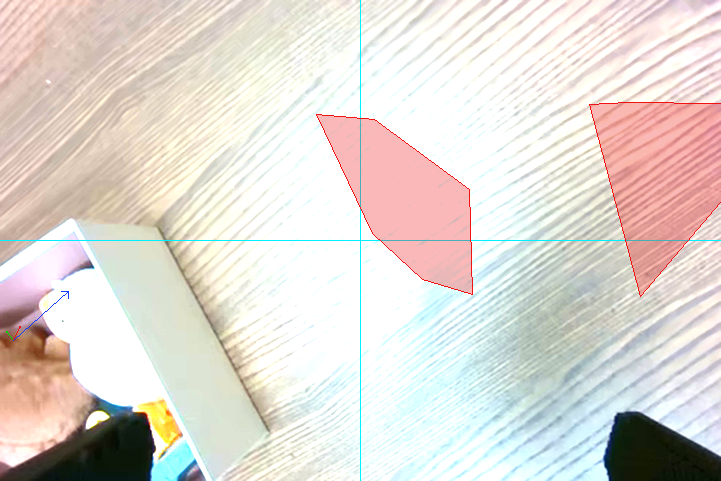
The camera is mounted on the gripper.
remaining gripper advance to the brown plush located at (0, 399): 184 mm.
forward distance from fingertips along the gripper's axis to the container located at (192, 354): 213 mm.
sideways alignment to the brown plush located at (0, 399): 257 mm left.
